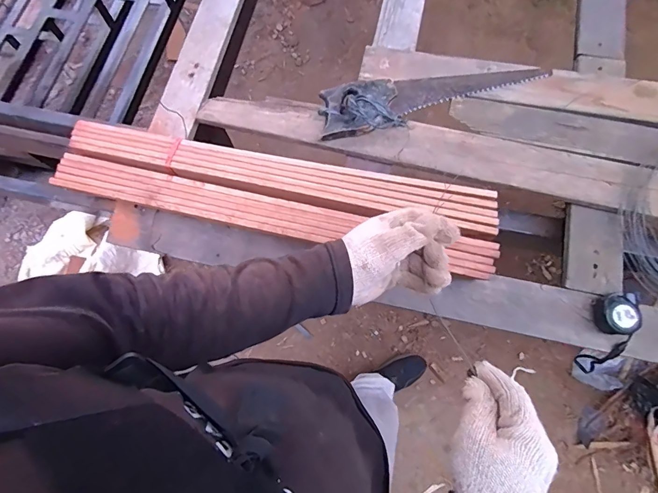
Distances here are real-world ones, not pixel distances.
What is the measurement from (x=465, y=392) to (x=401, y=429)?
3.349 feet

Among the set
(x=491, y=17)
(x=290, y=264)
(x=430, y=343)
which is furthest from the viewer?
(x=491, y=17)

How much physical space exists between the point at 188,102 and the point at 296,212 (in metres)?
0.374

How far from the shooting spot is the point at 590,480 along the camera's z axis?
1.186m

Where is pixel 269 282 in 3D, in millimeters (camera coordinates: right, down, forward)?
(-60, 36, 371)

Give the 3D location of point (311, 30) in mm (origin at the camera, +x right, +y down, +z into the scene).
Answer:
(-89, -1073, 1832)

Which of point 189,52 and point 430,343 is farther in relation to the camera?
point 430,343

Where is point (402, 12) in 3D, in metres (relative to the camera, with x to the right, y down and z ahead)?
(0.163, -0.518, 0.819)

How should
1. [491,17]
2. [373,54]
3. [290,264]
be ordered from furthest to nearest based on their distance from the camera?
[491,17]
[373,54]
[290,264]

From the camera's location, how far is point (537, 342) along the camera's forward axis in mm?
1317

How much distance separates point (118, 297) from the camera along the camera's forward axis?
33.0cm

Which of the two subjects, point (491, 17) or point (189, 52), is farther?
point (491, 17)

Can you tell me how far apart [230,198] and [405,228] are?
1.159ft

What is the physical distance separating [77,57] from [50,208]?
2.430ft

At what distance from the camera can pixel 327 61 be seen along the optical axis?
1783mm

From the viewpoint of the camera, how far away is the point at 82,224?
130.6 centimetres

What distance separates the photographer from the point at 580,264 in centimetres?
64.8

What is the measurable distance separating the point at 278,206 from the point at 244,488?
1.614 feet

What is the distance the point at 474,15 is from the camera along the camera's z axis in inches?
71.19

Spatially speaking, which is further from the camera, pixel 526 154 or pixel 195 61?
pixel 195 61

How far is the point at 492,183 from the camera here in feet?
2.189

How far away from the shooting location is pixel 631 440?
1.200 metres

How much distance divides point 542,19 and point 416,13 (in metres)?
1.499
